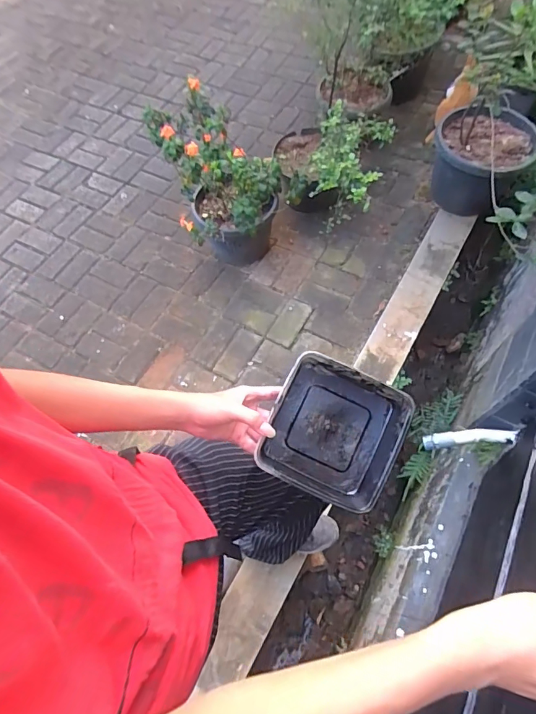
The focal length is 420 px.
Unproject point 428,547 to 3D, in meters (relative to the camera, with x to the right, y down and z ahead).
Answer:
(0.426, 0.506, 1.134)

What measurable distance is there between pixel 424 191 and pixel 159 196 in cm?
123.2

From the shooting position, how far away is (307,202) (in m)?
1.919

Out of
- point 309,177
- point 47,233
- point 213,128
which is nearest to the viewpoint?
point 213,128

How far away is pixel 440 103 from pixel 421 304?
134.7 cm

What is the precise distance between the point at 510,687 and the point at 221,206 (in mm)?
1535

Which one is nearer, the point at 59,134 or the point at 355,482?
the point at 355,482

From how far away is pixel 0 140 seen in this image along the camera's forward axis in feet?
7.229

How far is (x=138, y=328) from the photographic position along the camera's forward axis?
1.666 meters

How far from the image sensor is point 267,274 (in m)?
1.738

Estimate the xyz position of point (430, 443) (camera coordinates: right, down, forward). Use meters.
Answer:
(0.430, 0.230, 1.127)

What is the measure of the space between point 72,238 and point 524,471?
190.4 centimetres

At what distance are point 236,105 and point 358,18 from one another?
1171mm

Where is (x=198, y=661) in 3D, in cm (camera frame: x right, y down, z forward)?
(-7.6, 33.7, 47.5)

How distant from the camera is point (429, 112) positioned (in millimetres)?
2199

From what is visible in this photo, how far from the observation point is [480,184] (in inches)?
56.62

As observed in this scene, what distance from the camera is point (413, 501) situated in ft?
4.680

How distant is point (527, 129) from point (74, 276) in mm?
1804

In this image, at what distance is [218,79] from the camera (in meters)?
2.399

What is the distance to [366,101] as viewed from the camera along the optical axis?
189.3 centimetres

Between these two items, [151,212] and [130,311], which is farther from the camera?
[151,212]

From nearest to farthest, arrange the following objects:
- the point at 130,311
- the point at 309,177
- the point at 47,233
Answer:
1. the point at 309,177
2. the point at 130,311
3. the point at 47,233

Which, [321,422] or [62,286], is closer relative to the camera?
[321,422]
